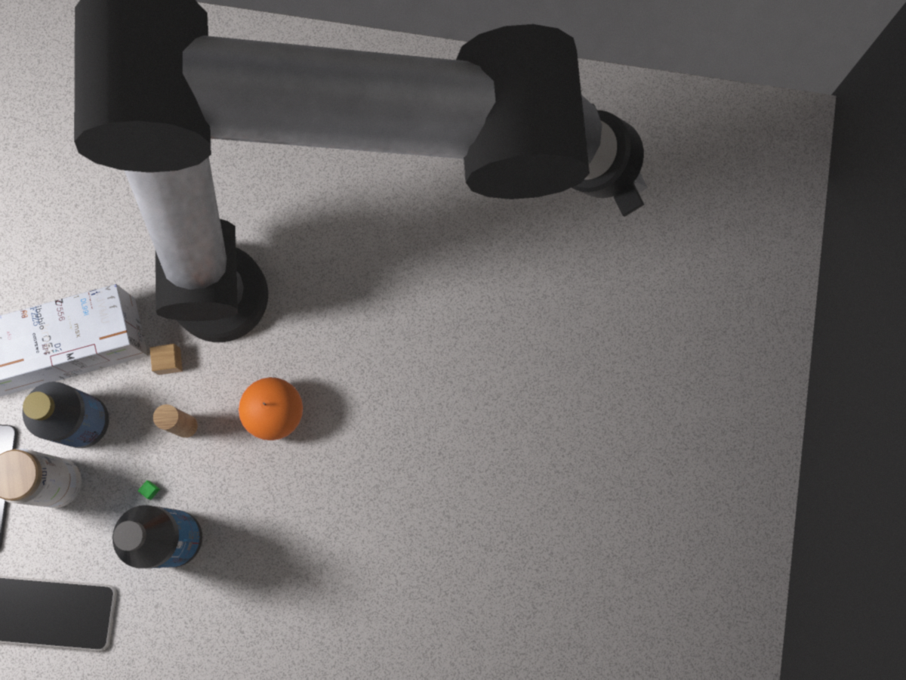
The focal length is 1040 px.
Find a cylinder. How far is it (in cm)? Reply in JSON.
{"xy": [175, 421], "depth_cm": 117.6}
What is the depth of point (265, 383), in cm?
121.2
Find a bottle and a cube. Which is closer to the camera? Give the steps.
Bottle: pixel (156, 537), depth ≈ 109.5 cm
Cube: pixel (149, 489), depth ≈ 123.2 cm
Compare the depths: 109.5 < 123.2
Answer: bottle
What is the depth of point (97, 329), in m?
1.215
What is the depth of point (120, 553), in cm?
110.2
